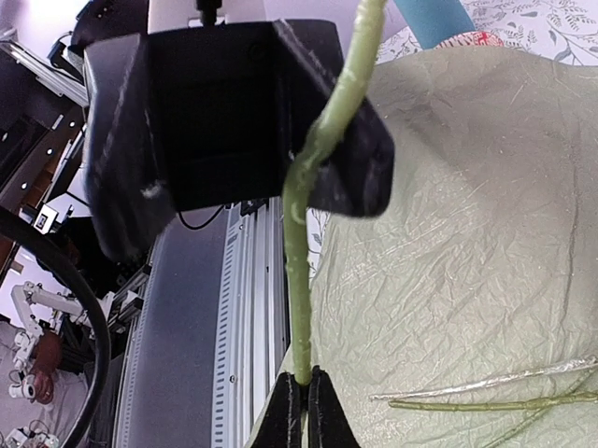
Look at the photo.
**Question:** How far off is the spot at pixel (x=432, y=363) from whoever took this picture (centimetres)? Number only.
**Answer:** 23.3

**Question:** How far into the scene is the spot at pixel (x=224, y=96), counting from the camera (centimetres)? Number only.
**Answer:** 10.0

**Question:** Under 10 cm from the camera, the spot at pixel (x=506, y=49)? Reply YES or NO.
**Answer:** NO

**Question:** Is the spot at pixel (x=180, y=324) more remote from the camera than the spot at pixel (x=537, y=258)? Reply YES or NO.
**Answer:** YES

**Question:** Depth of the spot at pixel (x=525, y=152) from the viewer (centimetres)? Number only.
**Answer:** 23.5

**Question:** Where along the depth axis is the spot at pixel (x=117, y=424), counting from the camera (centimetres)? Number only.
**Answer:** 56.4

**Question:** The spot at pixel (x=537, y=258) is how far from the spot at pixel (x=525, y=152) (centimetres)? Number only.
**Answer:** 9.7

